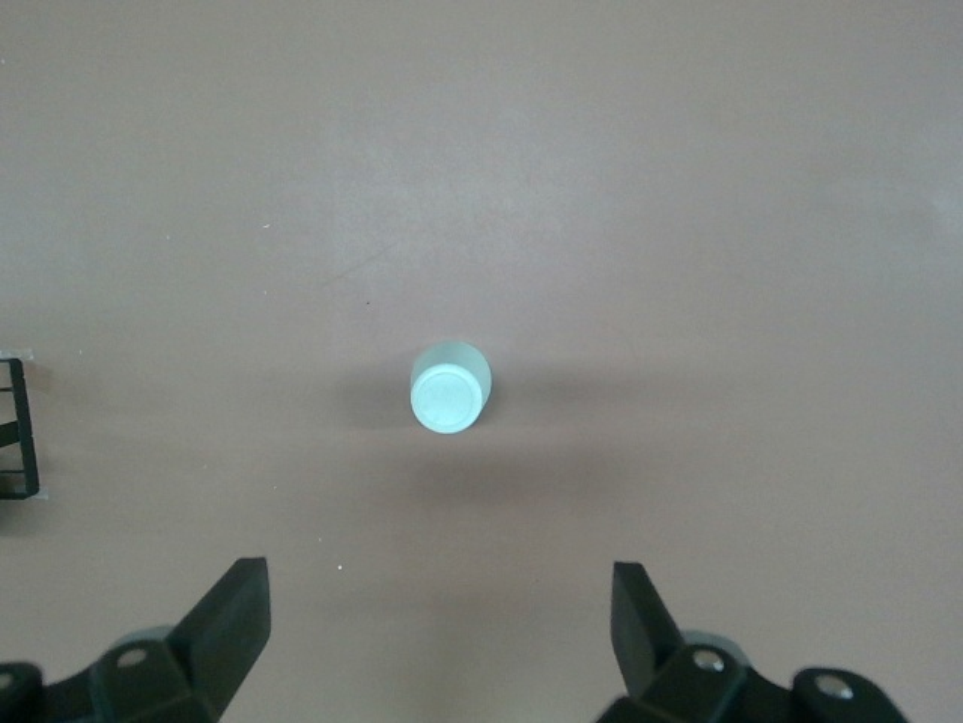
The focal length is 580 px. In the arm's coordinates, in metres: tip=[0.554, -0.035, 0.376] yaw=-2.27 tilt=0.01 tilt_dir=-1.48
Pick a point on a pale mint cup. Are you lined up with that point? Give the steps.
Pale mint cup: at (450, 390)
Where the gripper would land: (466, 399)
Offset right in the picture ≈ -0.012 m
Offset up in the picture ≈ 0.007 m
Picture right, in the arm's axes = (cos(yaw), sin(yaw)) = (cos(-2.27), sin(-2.27)) = (-0.644, -0.765)
Picture up, in the arm's axes = (-sin(yaw), cos(yaw)) = (0.765, -0.644)
Move = offset right × picture right + offset up × picture up = -0.012 × (-0.644, -0.765) + 0.007 × (0.765, -0.644) = (0.013, 0.005) m
Goal = tip + move = (0.554, -0.035) + (0.013, 0.005) = (0.567, -0.030) m
Distance to move = √(0.013² + 0.005²) = 0.014 m
Lined up (within 0.02 m)? 0.014 < 0.02, so yes
